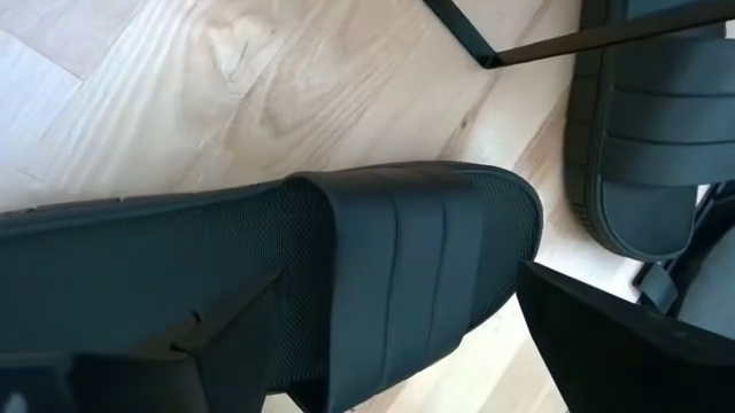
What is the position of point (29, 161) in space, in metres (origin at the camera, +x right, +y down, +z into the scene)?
(-0.128, -0.019, 0.138)

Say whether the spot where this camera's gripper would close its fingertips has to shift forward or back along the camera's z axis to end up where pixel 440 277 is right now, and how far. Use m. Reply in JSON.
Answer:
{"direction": "forward", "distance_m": 0.056}

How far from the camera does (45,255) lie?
12.9 cm

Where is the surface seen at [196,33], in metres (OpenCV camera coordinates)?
(-0.072, -0.073, 0.152)

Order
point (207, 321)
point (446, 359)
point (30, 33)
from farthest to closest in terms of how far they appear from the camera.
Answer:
point (446, 359) → point (30, 33) → point (207, 321)

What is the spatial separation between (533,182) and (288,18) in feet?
0.589

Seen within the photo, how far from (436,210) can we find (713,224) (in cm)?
34.5

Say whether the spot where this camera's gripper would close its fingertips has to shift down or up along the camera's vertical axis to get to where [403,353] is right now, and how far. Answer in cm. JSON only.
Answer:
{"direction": "down", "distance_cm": 4.5}

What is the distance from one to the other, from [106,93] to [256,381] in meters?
0.130

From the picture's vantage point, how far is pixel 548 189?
254mm

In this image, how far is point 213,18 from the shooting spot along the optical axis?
0.502 feet

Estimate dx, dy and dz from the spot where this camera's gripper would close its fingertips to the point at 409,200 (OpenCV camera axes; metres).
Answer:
(0.005, -0.023, 0.041)

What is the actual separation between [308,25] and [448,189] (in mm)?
98

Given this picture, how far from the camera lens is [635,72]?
0.707 feet

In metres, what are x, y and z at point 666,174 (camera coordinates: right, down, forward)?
(0.189, -0.023, 0.236)

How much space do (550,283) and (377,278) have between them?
7.3 centimetres

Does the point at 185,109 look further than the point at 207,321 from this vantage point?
Yes

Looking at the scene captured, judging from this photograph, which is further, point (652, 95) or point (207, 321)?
point (652, 95)

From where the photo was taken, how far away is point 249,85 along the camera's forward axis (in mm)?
164

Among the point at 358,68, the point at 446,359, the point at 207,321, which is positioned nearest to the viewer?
the point at 207,321

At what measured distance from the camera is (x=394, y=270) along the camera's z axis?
0.153 m

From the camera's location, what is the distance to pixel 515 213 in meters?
0.208

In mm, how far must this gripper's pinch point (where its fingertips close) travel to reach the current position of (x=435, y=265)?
57

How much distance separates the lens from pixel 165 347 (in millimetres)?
61

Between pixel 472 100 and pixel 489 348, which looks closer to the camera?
pixel 472 100

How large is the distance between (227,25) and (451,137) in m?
0.127

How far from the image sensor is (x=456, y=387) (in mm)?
259
